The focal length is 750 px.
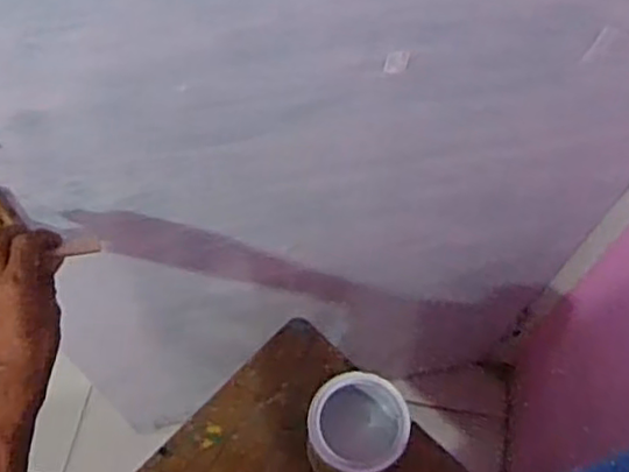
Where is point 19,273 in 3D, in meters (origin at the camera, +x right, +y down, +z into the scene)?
(-0.242, 0.031, 0.620)

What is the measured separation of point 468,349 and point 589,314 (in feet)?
1.079

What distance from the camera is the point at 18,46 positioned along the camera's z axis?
522mm

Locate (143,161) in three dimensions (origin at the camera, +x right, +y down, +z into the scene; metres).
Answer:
(-0.155, -0.068, 0.687)

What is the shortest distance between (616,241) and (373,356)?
63.3 centimetres

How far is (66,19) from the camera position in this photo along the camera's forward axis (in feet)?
1.671

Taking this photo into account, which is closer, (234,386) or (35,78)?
(35,78)

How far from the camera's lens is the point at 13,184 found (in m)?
0.651

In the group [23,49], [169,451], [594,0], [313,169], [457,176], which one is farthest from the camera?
[457,176]

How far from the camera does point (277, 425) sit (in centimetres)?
91.3

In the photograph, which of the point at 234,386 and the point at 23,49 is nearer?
the point at 23,49

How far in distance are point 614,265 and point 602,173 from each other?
220 millimetres

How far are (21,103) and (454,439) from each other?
3.969ft

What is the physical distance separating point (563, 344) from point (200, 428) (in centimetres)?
67.9

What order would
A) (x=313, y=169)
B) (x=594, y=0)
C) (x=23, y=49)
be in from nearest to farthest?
(x=23, y=49)
(x=594, y=0)
(x=313, y=169)

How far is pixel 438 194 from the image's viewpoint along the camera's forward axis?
101.4 centimetres

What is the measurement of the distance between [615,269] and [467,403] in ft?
1.687

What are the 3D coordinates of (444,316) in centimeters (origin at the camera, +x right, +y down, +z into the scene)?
(25.9, 16.0, 150.1)

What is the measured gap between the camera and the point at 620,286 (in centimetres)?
114.9

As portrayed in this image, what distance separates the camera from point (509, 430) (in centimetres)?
152.7

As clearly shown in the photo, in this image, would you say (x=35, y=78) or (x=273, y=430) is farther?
(x=273, y=430)

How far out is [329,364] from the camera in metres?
0.956

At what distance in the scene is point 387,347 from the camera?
1546 millimetres
